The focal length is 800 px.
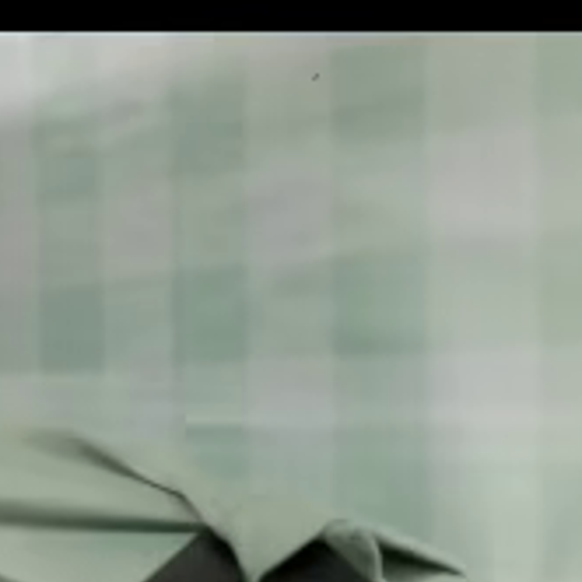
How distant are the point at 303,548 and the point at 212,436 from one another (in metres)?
0.186

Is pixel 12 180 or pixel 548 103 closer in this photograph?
pixel 548 103

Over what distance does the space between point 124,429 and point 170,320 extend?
5.7 centimetres

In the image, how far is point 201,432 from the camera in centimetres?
34.4

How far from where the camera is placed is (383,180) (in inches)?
12.31

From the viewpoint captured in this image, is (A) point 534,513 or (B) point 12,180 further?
(B) point 12,180

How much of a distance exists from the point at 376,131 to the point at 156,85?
106mm

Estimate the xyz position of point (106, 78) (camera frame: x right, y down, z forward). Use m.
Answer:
(-0.084, -0.096, 0.372)

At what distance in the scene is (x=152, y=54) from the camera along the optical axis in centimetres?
36.1

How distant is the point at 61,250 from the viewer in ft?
1.248

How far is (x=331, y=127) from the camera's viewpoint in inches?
12.73

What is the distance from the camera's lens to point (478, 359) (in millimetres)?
294

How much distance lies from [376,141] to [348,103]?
0.020 metres

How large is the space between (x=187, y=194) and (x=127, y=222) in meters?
0.034

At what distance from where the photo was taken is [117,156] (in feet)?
1.207

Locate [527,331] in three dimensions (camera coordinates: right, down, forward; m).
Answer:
(0.083, 0.014, 0.287)

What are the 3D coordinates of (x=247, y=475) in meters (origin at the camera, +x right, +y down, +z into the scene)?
(-0.018, 0.078, 0.334)

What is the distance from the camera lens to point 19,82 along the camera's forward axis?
0.394m

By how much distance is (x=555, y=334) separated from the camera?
0.283 m

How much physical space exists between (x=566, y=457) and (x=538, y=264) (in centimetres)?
6.8

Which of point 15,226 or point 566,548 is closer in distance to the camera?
point 566,548
